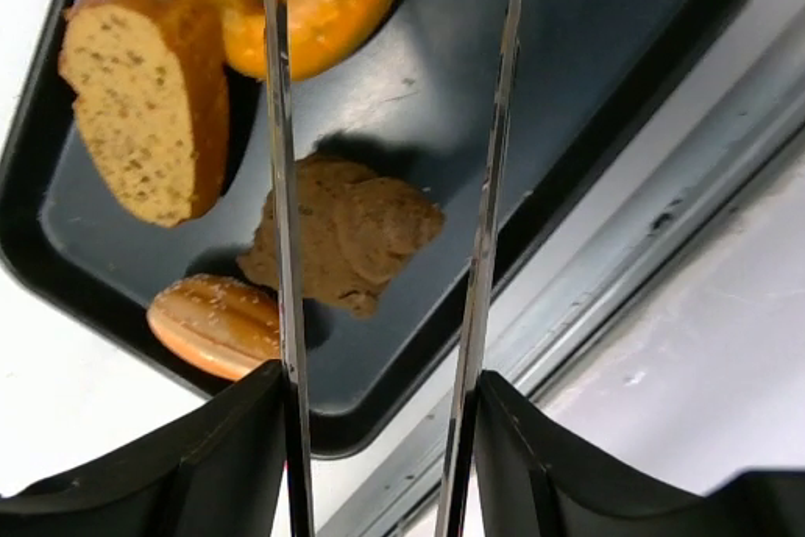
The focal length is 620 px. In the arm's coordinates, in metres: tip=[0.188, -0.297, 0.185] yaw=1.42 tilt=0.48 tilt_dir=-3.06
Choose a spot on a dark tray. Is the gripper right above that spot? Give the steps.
Dark tray: pixel (624, 7)
Where the gripper would land: (422, 244)
Error right in the image ~ 0.078 m
Error up in the image ~ 0.089 m
Image right, in the arm's axes = (cos(yaw), sin(yaw)) = (cos(1.42), sin(1.42)) = (0.150, 0.989)
Image up, in the arm's axes = (-sin(yaw), cos(yaw)) = (-0.989, 0.150)
Move = error right * image right + error up * image up = 0.078 * (0.150, 0.989) + 0.089 * (-0.989, 0.150) = (-0.076, 0.090) m
Target = tip + move = (0.188, -0.297) + (-0.076, 0.090) = (0.112, -0.207) m
Length of the move = sqrt((-0.076)**2 + 0.090**2) = 0.118 m
Lined up (within 0.02 m)? 0.118 >= 0.02, so no
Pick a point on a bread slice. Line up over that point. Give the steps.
Bread slice: pixel (142, 52)
Where the gripper would land: (422, 244)
Error right in the image ~ -0.113 m
Error up in the image ~ 0.071 m
Image right, in the arm's axes = (cos(yaw), sin(yaw)) = (cos(1.42), sin(1.42)) = (0.150, 0.989)
Image up, in the arm's axes = (-sin(yaw), cos(yaw)) = (-0.989, 0.150)
Move = error right * image right + error up * image up = -0.113 * (0.150, 0.989) + 0.071 * (-0.989, 0.150) = (-0.087, -0.101) m
Target = tip + move = (0.188, -0.297) + (-0.087, -0.101) = (0.101, -0.398) m
Length of the move = sqrt((-0.087)**2 + (-0.101)**2) = 0.133 m
Already lined up (within 0.02 m)? 0.133 >= 0.02, so no
